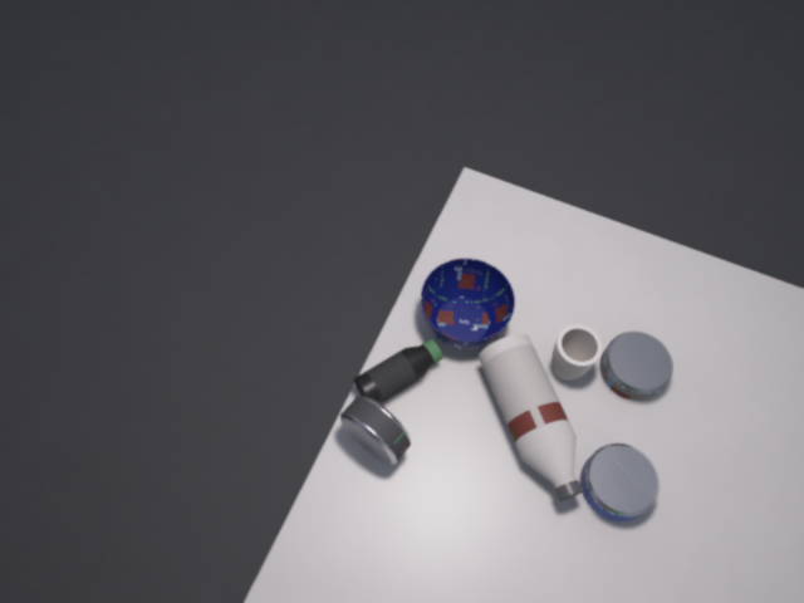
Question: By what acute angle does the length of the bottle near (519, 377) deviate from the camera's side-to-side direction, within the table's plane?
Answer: 71°

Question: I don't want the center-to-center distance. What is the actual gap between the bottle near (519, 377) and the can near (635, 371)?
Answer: 7.8 centimeters

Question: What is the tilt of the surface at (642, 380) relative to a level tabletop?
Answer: 0°

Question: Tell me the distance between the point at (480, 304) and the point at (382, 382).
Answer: 18.7 centimeters

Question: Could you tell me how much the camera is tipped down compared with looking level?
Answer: 62°

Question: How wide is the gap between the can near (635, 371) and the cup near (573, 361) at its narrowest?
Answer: 1.7 centimeters

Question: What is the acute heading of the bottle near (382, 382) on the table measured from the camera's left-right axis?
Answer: 34°

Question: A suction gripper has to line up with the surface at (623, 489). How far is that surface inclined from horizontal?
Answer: 0°

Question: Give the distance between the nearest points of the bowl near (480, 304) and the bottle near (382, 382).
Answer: 0.6 centimeters

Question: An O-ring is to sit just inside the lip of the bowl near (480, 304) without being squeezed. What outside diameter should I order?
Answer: 11.6 centimeters

